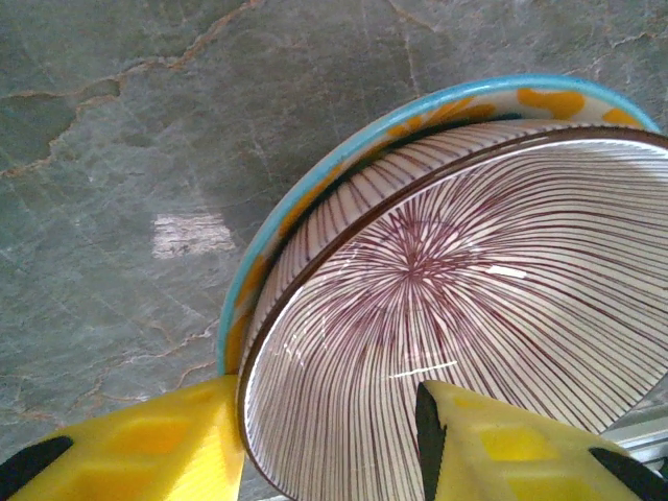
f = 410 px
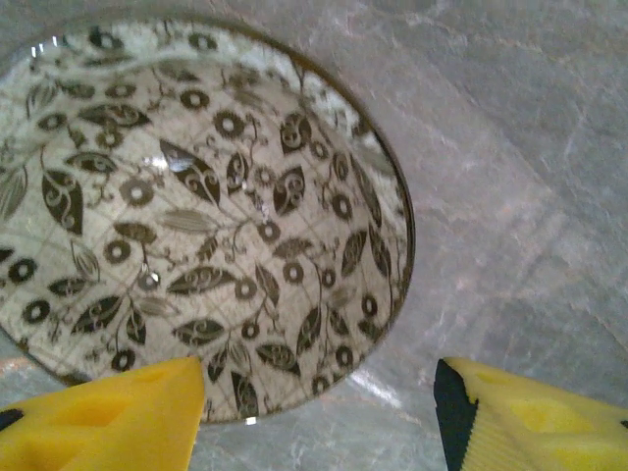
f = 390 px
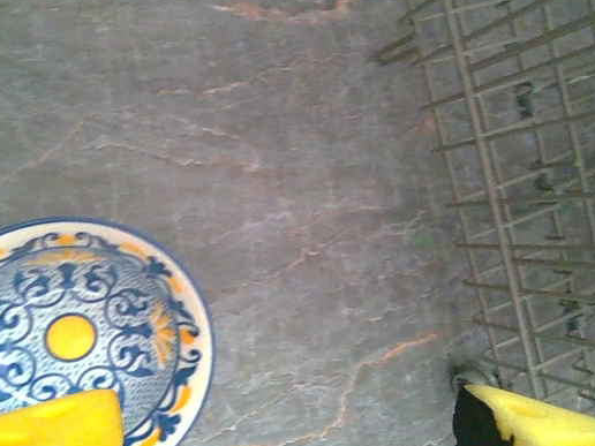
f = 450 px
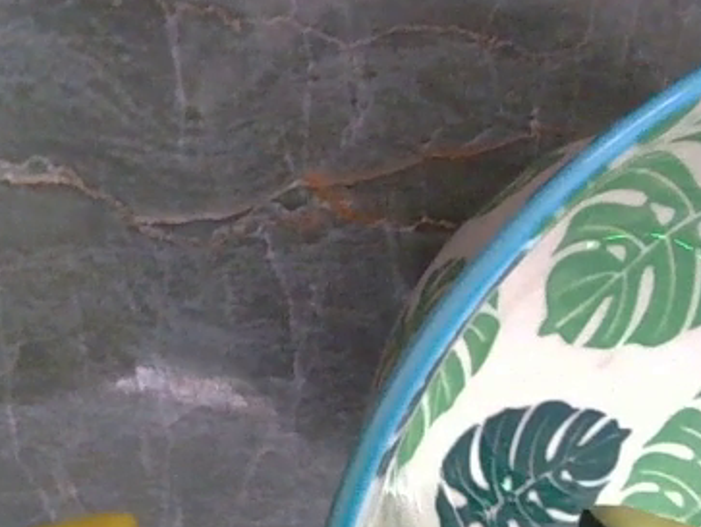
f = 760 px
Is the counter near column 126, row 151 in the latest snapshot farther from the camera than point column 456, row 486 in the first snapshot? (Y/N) Y
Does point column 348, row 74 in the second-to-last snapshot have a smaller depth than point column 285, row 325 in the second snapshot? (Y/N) N
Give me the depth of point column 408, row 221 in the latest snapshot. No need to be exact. 119 mm
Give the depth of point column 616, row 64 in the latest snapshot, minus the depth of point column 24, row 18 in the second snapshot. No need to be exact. -26 mm
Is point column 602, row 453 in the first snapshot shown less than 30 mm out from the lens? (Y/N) N
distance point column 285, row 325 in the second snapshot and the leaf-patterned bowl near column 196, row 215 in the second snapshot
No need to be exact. 53 mm
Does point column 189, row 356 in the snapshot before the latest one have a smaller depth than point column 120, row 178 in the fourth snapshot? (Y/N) N
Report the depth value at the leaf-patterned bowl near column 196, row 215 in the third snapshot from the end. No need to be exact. 145 mm
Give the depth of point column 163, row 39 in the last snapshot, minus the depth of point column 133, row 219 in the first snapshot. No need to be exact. -23 mm
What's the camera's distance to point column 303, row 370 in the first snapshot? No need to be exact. 119 mm
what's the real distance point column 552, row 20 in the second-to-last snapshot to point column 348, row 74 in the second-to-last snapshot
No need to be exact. 248 mm
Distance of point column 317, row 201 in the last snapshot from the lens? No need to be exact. 114 mm
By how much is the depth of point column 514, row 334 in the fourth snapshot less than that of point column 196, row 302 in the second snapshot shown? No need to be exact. 29 mm
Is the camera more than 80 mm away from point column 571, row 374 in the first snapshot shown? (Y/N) Y
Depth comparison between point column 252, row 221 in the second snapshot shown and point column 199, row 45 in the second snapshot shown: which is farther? point column 252, row 221 in the second snapshot shown
